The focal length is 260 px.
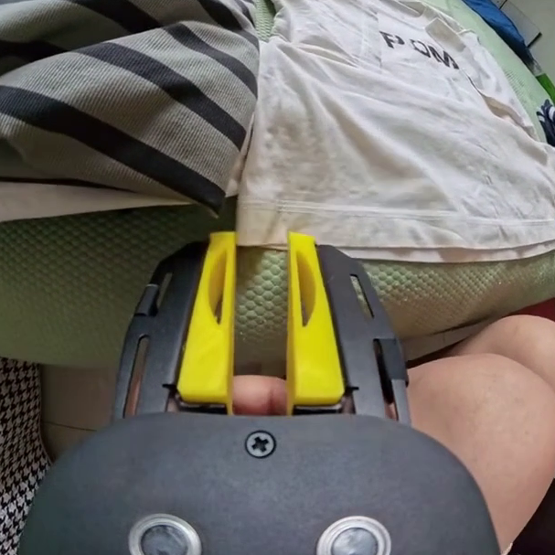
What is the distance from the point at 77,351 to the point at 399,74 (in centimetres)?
48.8

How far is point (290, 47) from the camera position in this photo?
217 mm

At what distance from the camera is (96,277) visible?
16.8cm

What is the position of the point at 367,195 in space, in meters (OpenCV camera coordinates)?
(0.079, -0.071, 0.210)

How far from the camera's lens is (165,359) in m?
0.07

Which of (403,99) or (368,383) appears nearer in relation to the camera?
(368,383)

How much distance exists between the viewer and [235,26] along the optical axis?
0.12m

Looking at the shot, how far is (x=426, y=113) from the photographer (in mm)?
244

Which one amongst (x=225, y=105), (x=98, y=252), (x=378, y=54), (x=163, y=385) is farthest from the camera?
(x=378, y=54)

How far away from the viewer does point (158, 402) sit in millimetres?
61

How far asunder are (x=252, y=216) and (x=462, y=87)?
42.2cm

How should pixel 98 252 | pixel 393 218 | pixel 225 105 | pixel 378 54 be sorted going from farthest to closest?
pixel 378 54 > pixel 393 218 > pixel 98 252 > pixel 225 105

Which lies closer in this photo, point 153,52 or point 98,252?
point 153,52

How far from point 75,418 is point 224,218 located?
2.702 ft

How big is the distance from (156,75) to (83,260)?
146mm

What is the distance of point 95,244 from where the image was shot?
16.5 centimetres

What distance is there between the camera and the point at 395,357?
0.08 meters

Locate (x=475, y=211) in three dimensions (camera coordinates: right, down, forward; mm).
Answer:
(225, -67, 233)

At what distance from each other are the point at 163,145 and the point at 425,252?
22.8cm

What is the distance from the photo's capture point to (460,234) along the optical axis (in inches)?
8.84

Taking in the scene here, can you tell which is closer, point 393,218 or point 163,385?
point 163,385

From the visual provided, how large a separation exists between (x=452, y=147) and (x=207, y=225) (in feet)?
0.96

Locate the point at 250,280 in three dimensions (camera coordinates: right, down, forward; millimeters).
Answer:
(-20, 2, 195)
